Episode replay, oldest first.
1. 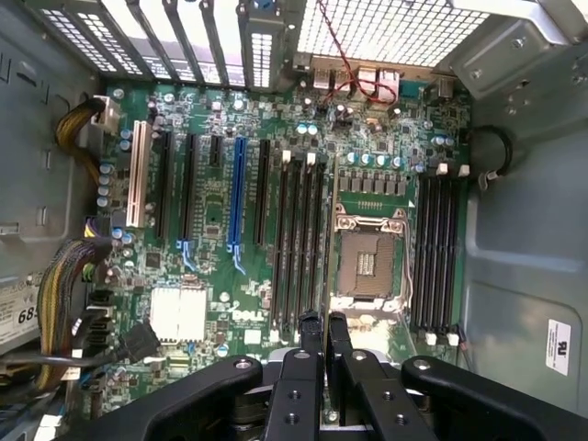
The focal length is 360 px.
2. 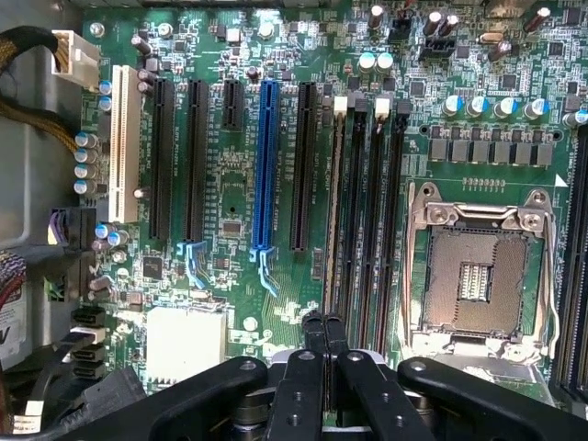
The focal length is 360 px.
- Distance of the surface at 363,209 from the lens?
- The estimated depth of the surface at 363,209 from the camera is 19.8 centimeters.
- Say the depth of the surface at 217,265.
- The surface at 217,265 is at a depth of 21.0 centimeters.
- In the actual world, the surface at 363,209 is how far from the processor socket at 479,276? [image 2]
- The surface at 363,209 and the processor socket at 479,276 sit about 7.1 centimeters from each other.
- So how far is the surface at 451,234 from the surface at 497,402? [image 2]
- The estimated distance from the surface at 497,402 to the surface at 451,234 is 11.9 centimeters.
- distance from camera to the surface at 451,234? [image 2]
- Looking through the camera, the surface at 451,234 is about 19.2 centimeters away.
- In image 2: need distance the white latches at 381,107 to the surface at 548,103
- The white latches at 381,107 and the surface at 548,103 are 8.9 centimeters apart.
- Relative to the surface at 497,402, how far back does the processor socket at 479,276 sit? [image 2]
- The extra depth of the processor socket at 479,276 over the surface at 497,402 is 10.9 centimeters.
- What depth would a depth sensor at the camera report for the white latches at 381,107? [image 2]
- The white latches at 381,107 lies at roughly 17.5 centimeters from the camera.
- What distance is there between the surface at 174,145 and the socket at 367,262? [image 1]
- As the crow flies, the surface at 174,145 to the socket at 367,262 is 19.4 centimeters.
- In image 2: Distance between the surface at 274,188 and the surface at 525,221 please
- Straight-line distance, the surface at 274,188 to the surface at 525,221: 13.2 centimeters.
